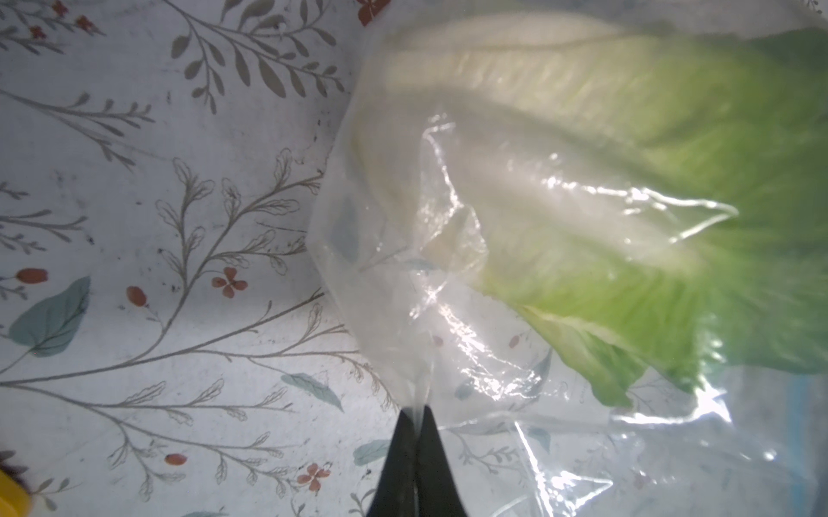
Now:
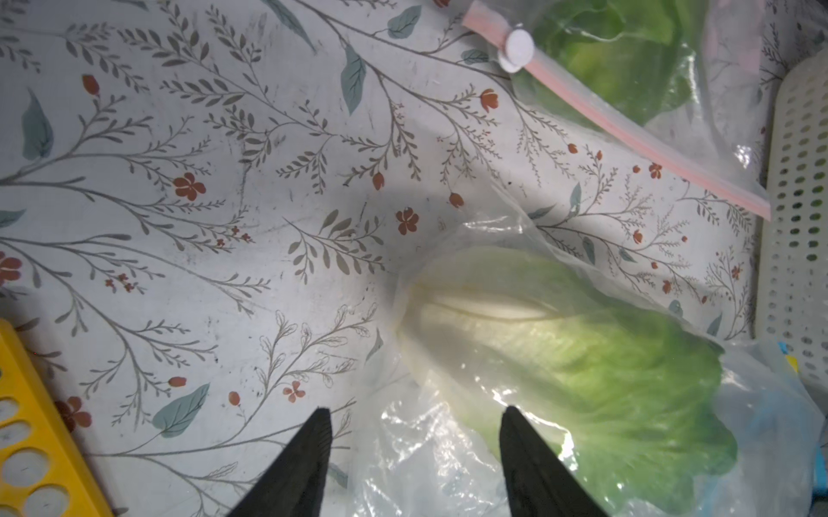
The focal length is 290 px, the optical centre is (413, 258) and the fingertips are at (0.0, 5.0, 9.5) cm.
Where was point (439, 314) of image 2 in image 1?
[421, 66]
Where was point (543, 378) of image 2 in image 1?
[627, 160]
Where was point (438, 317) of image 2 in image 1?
[420, 75]
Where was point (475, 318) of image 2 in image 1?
[492, 53]
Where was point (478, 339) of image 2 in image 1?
[502, 100]
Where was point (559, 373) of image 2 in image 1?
[652, 149]
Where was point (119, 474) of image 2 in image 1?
out of view
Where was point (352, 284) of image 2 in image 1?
[293, 115]
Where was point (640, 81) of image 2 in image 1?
out of view
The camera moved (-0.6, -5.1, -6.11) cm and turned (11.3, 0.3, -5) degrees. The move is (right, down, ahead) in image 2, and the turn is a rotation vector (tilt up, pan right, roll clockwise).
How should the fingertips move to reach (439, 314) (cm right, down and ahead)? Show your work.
Match in image 1: (421, 66)
Lens distortion: small
Corrected for the turn = (421, 66) rotated by (-11.3, -0.3, 5) degrees = (431, 141)
Parallax in y = 141 - 314 = -173 px
Pixels from centre = 141 - 258 = -117 px
Depth = (focal length · move down - pixels from centre · move ahead) / parallax = (290 · (-5.1) - (-117) · (-6.11)) / (-173) = (-1479 - 714.87) / (-173) = -2193.87 / (-173) = 12.7 cm
Right of the camera ≈ 1.1 cm
Down from the camera ≈ 2.3 cm
From the fingertips = (right, down, depth) - fingertips = (1.1, 2.3, 12.7) - (0.0, 5.0, 9.5) = (1.1, -2.7, 3.2) cm
Would the fingertips close on that exact spot? no
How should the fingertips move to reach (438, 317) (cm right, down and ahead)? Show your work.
Match in image 1: (420, 75)
Lens distortion: small
Corrected for the turn = (420, 75) rotated by (-11.3, -0.3, 5) degrees = (430, 148)
Parallax in y = 148 - 317 = -169 px
Pixels from centre = 148 - 258 = -110 px
Depth = (focal length · move down - pixels from centre · move ahead) / parallax = (290 · (-5.1) - (-110) · (-6.11)) / (-169) = (-1479 - 672.1) / (-169) = -2151.1 / (-169) = 12.7 cm
Right of the camera ≈ 1.1 cm
Down from the camera ≈ 2.4 cm
From the fingertips = (right, down, depth) - fingertips = (1.1, 2.4, 12.7) - (0.0, 5.0, 9.5) = (1.1, -2.6, 3.2) cm
Would the fingertips close on that exact spot? no
